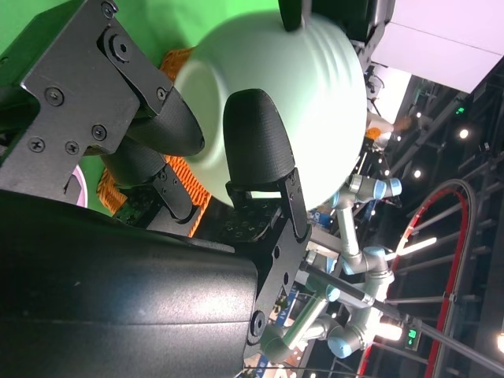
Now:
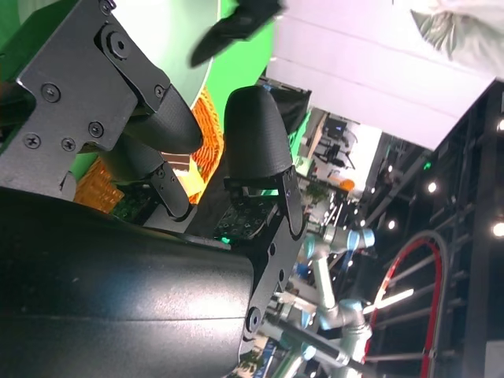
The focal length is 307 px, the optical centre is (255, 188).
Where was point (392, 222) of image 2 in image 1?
[418, 171]
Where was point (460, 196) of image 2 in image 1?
[494, 142]
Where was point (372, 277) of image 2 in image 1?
[395, 226]
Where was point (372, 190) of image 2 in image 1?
[398, 139]
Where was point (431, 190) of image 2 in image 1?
[462, 136]
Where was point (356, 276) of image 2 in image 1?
[378, 226]
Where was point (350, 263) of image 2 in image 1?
[373, 212]
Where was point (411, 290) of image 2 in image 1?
[434, 239]
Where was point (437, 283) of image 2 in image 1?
[462, 231]
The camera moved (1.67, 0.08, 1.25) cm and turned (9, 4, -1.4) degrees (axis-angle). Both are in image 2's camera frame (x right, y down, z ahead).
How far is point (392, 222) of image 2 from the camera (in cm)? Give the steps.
Match in image 1: (418, 171)
Lens distortion: small
Corrected for the turn = (418, 171) rotated by (-9, -4, 1.4) degrees = (392, 223)
Shift in y = 223 - 222 = 1 px, too small to triangulate
Depth by eye ~ 592.1 cm
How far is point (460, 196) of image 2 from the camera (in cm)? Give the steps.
Match in image 1: (494, 142)
Lens distortion: small
Corrected for the turn = (494, 142) rotated by (-9, -4, 1.4) degrees = (460, 197)
Shift in y = 197 - 196 = 1 px, too small to triangulate
Depth by eye ~ 437.4 cm
